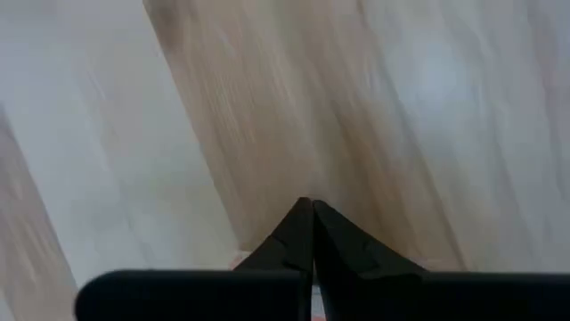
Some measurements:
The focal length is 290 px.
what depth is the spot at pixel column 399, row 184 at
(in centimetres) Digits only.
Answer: 9.9
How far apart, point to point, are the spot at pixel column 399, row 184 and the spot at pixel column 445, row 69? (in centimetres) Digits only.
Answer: 4.0
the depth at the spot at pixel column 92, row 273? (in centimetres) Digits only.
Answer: 13.2
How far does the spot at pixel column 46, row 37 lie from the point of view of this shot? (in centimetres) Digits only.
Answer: 12.3
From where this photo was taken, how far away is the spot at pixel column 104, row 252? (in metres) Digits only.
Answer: 0.129
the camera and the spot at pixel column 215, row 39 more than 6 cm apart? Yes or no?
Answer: Yes.
